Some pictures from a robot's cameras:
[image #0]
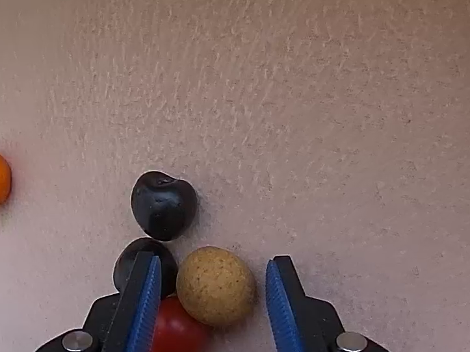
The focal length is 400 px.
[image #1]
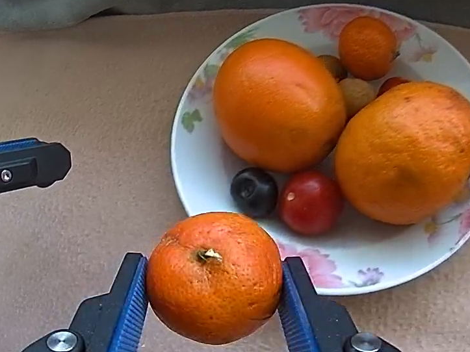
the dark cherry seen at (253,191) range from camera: 193 millimetres
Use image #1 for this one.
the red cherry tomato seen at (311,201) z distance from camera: 181 millimetres
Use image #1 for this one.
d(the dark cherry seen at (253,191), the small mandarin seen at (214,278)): 94 millimetres
